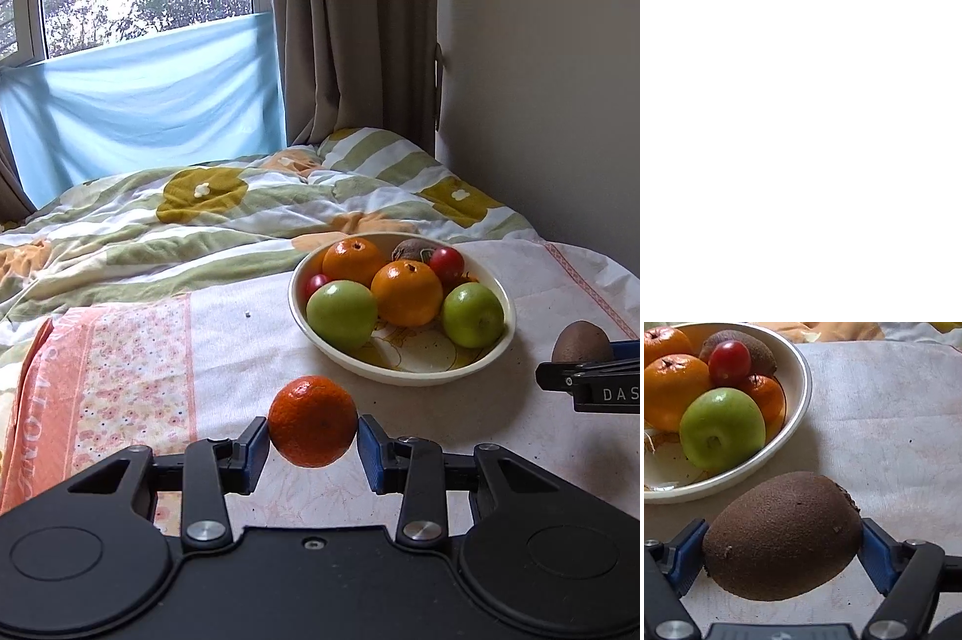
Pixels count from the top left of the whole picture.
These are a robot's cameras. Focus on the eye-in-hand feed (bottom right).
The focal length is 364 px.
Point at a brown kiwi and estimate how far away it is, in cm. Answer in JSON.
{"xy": [783, 535], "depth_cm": 11.2}
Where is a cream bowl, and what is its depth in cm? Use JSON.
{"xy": [804, 379], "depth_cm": 25.6}
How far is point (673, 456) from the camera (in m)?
0.25
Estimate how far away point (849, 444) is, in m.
0.26
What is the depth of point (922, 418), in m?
0.27
